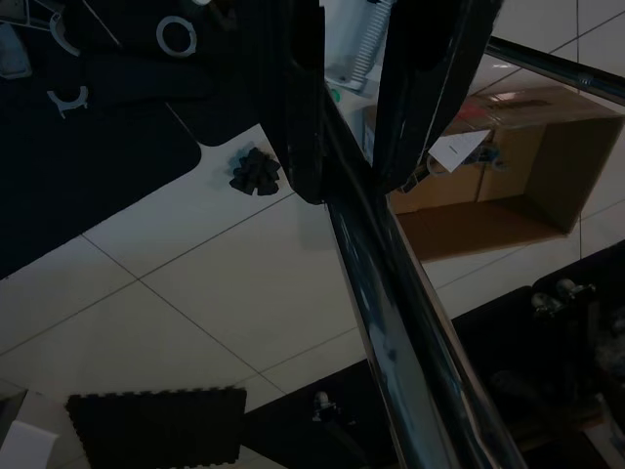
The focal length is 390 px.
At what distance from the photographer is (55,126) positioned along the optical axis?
1.997 ft

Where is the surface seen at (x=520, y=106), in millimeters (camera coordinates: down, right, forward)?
(-220, 353, 649)

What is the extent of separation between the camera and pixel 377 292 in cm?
8.8

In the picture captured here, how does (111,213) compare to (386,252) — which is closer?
(386,252)

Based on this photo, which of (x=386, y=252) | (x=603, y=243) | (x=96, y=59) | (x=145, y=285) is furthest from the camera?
(x=603, y=243)

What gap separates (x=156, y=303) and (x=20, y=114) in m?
0.457

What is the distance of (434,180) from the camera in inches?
31.79

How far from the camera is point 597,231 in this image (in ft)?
3.408

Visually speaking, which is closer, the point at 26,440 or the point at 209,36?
the point at 209,36

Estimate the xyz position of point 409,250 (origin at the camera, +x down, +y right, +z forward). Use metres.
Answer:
(0.003, 0.024, 0.092)

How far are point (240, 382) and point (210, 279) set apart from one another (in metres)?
0.428

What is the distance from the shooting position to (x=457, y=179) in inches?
32.22

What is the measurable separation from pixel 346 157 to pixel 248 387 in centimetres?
118.2

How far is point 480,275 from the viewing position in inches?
41.71

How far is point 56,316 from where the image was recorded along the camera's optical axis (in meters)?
0.852

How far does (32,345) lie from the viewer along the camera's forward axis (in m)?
0.888

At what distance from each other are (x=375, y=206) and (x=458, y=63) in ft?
0.126

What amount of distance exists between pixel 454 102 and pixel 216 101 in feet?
2.052

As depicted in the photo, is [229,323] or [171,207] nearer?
[171,207]

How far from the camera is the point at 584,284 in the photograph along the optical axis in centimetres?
106.9

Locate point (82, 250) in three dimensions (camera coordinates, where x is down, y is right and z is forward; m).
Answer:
(0.025, -0.451, 0.768)

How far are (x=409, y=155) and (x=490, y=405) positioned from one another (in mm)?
54

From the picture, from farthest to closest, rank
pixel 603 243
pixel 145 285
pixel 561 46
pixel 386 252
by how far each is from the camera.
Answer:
pixel 603 243 > pixel 145 285 > pixel 561 46 > pixel 386 252
